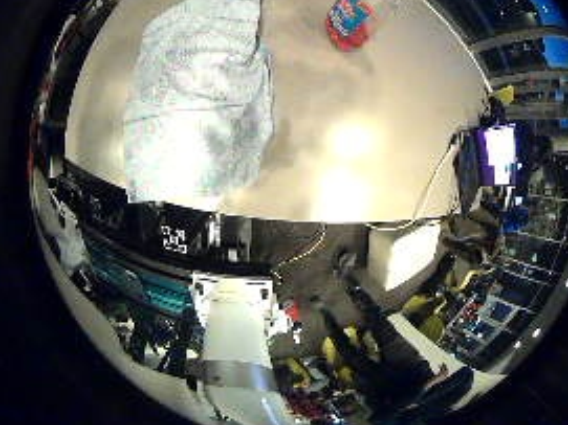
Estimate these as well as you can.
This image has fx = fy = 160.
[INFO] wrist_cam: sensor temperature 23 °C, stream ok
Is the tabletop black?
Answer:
No, it's pale.
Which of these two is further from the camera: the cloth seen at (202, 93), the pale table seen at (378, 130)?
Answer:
the pale table
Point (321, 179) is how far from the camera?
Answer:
~27.9 centimeters
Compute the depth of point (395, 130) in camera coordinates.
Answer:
~26.4 centimeters
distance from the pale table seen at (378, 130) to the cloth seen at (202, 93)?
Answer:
~34.1 centimeters
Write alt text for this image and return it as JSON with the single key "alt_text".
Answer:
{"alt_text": "Fisheye view of a pale table holding a light grey cloth and a red and blue item, with a cluttered workspace around it"}
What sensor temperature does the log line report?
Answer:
23 °C
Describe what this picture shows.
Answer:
A fisheye view looks down on a pale table with a light grey cloth and a red and blue item on it, with a cluttered room, cables and a lit screen beyond its edge.
